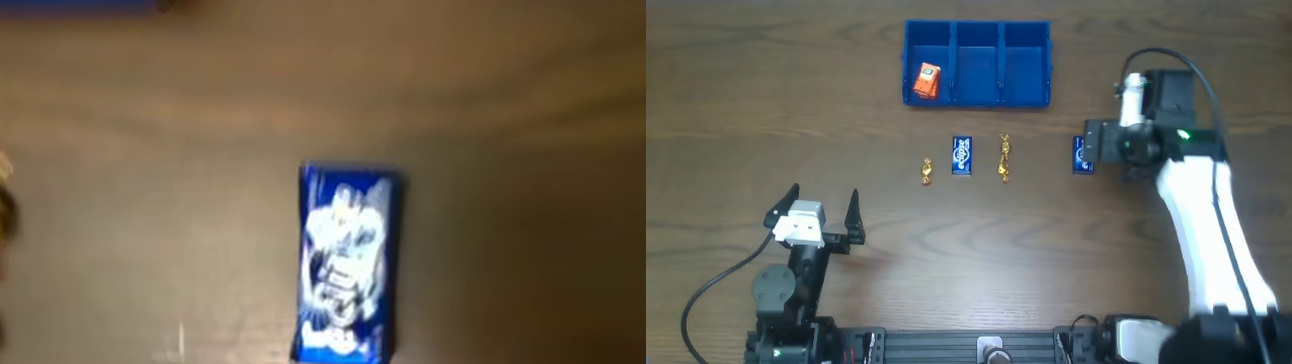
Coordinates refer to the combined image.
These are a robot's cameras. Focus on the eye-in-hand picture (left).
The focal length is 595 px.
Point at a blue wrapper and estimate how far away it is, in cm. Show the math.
Location: (342, 265)
Endpoints: (300, 263), (397, 269)
Size in pixels = √((397 − 300)² + (269 − 263)²) = 97 px
Physical size ≈ 3.7 cm
Depth = focal length × physical size / size in pixels = 595 × 3.7 / 97 = 22.7 cm
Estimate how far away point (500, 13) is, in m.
0.248
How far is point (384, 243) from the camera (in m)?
0.222
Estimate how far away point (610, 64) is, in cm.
24.5
